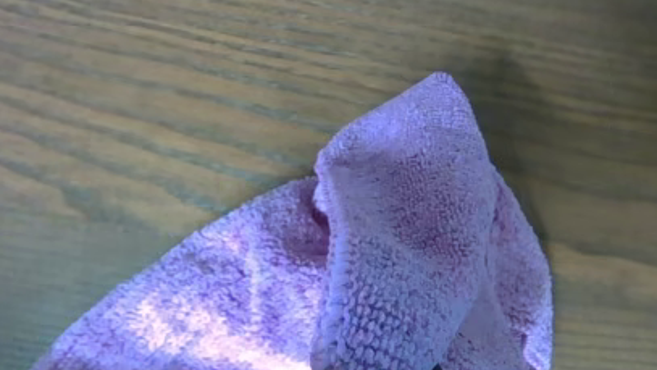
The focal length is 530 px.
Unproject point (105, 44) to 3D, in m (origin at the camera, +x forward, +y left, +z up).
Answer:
(0.253, 0.099, 0.063)

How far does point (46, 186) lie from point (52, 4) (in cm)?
8.4

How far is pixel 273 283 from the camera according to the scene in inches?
8.24

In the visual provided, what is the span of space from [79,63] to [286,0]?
9.7 cm

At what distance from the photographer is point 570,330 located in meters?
0.209

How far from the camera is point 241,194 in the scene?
23.5cm

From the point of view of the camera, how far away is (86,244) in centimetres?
23.9

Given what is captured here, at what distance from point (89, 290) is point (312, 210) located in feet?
0.340

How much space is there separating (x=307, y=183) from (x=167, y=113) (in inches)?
2.90

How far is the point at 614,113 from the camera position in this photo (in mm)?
221

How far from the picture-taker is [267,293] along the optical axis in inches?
8.25

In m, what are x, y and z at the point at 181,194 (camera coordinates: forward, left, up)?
(0.238, 0.063, -0.005)

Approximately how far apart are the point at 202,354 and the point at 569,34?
0.209 meters

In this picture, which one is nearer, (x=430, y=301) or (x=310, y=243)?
(x=430, y=301)

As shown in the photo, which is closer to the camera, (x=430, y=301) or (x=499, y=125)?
(x=430, y=301)

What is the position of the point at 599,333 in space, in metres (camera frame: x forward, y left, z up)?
(0.207, -0.116, -0.063)

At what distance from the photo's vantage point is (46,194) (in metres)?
0.245

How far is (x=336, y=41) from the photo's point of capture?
24.1cm

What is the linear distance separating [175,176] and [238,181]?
0.028 m

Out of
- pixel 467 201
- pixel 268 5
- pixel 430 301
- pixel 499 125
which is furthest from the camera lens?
pixel 268 5

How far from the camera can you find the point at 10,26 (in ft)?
0.849

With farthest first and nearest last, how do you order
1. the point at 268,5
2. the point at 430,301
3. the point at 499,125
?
the point at 268,5 > the point at 499,125 > the point at 430,301

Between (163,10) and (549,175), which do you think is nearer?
(549,175)
